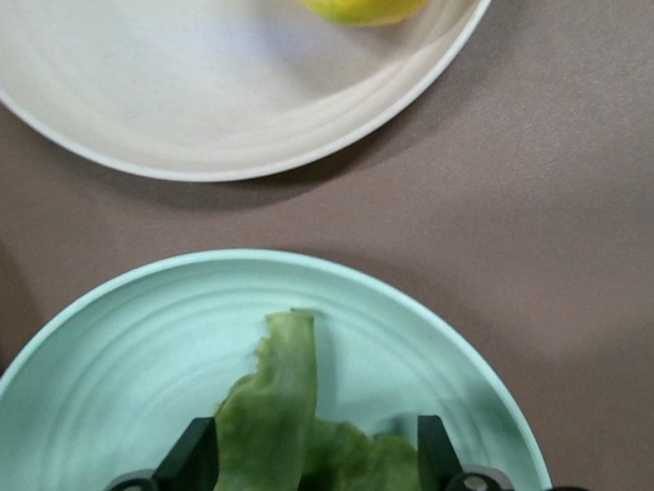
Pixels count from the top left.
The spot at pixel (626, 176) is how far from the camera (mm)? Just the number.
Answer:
161
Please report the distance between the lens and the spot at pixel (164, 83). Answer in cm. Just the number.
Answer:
16.8
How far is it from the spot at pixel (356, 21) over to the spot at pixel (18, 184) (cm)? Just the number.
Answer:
14.0
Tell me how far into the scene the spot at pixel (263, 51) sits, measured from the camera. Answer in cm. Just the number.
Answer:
16.5
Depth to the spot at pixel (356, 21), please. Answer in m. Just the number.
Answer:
0.131
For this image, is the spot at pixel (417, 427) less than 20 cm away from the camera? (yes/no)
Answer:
yes
